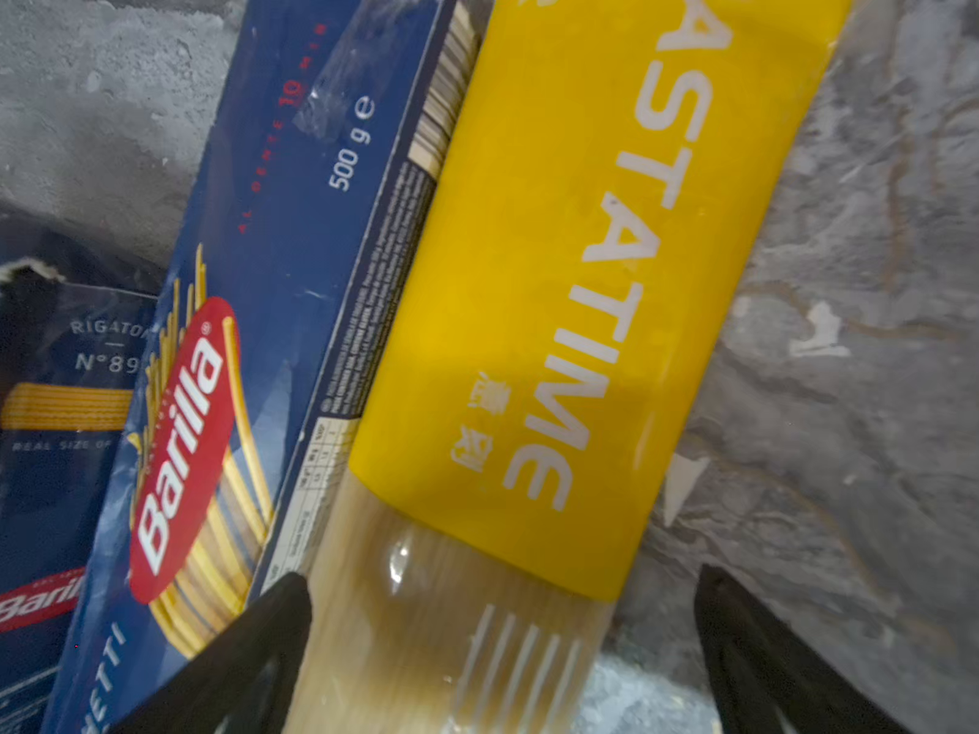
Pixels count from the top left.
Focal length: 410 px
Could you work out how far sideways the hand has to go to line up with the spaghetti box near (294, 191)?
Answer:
left 0.050 meters
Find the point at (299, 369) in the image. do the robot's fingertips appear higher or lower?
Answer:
lower
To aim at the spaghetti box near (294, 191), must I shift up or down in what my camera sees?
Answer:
up
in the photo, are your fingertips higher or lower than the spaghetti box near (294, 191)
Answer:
lower
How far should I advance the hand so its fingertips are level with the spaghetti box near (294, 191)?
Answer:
0.051 meters
